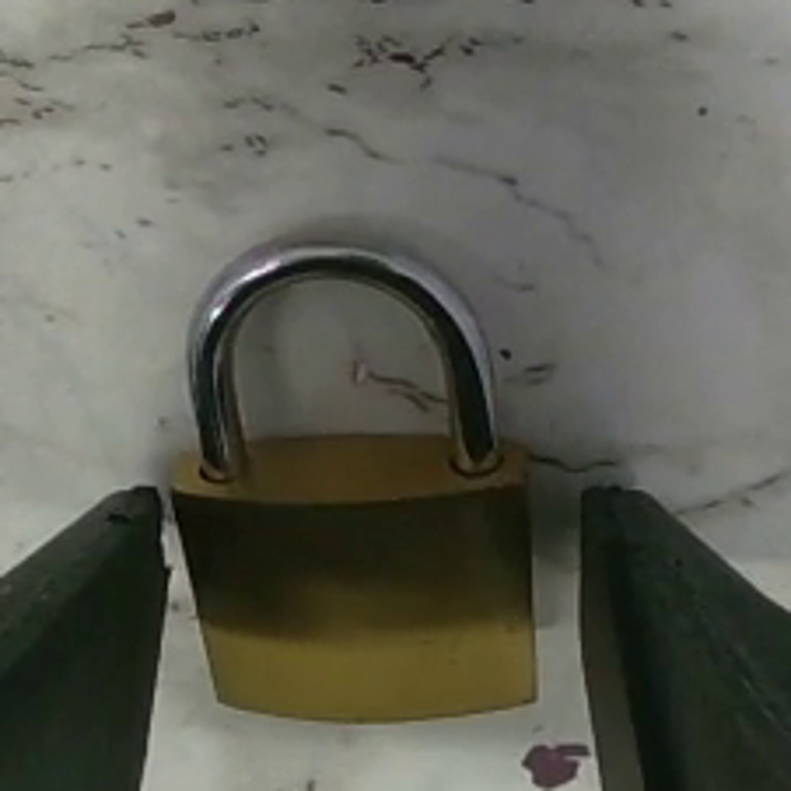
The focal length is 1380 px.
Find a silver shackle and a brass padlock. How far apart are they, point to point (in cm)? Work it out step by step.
Silver shackle: at (253, 278), depth ≈ 13.5 cm
Brass padlock: at (355, 561), depth ≈ 14.2 cm
Gap across the image ≈ 3.0 cm
Depth gap = 14.2 − 13.5 = 0.7 cm
Straight-line distance = √(gap across the image² + depth gap²) = √(3.0² + 0.7²) = 3.1 cm
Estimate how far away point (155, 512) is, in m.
0.139
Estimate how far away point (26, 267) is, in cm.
13.9
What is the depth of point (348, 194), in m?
0.131
